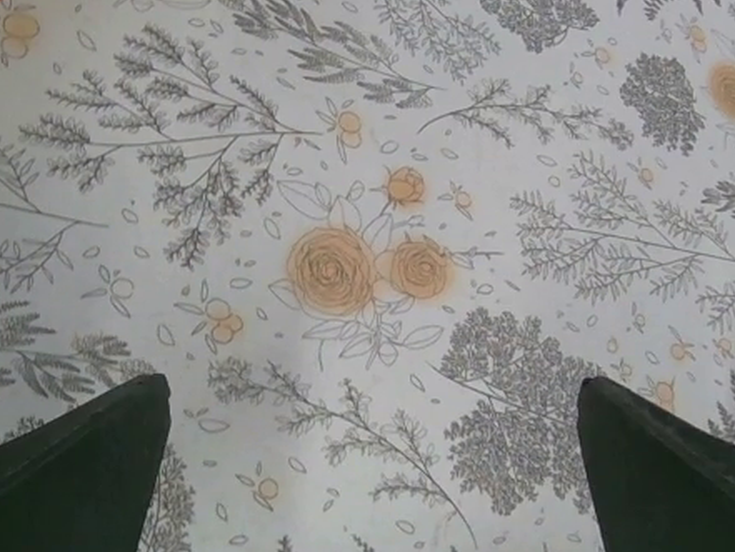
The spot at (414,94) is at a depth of 0.345 m.
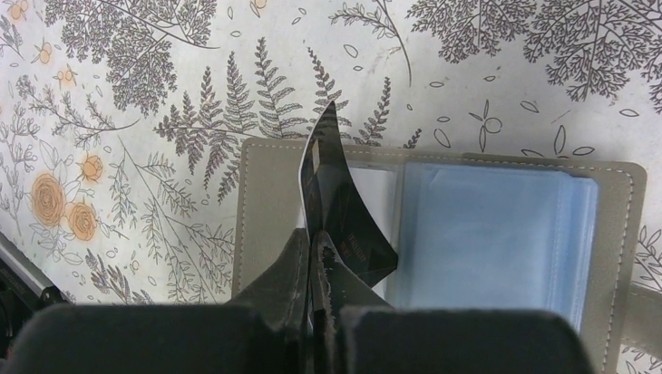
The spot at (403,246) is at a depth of 0.170 m.
